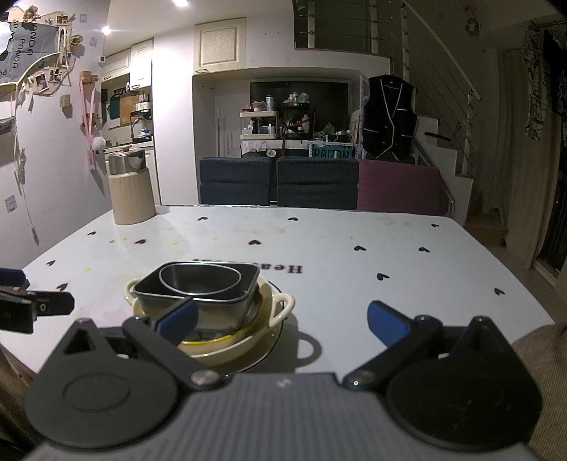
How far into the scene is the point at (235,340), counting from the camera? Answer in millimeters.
231
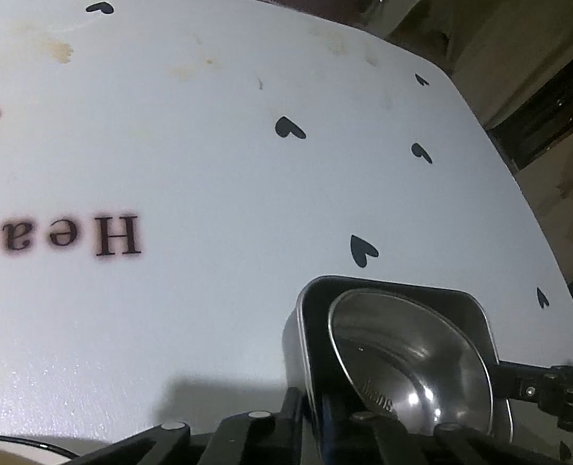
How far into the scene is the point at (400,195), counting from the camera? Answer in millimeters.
322
